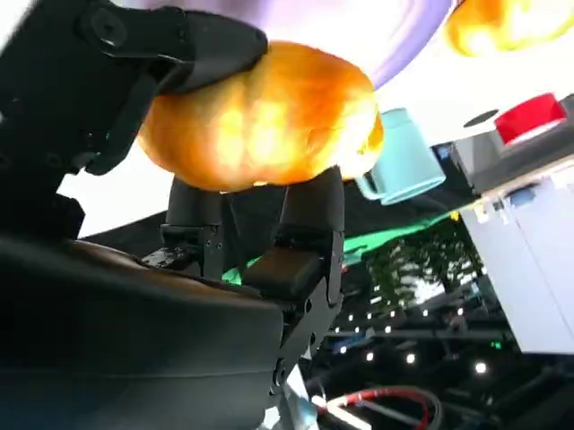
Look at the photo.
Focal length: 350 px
At what distance from the camera does the surface at column 331, row 350 appear? Report lengths in centimeters.
Answer:
492 centimeters
What depth does the camera see the surface at column 392, row 61 at? Report lengths in centimeters.
Answer:
26 centimeters
From where the camera sits, does the surface at column 408, row 88 lie nearer than the surface at column 356, row 355?
Answer:
yes
Give the depth of the surface at column 339, row 400 relative to the camera. Report lengths in centimeters.
Answer:
472 centimeters
What's the as-the-crow-flies distance from the surface at column 339, row 400 to the surface at column 408, row 88? Report lengths in centimeters.
Answer:
511 centimeters
Depth of the surface at column 377, row 369 from the viewer? Report lengths in centimeters.
Answer:
487 centimeters
What's the distance to the surface at column 331, row 373 from the camera position? Report lengths in centimeters.
Answer:
487 centimeters
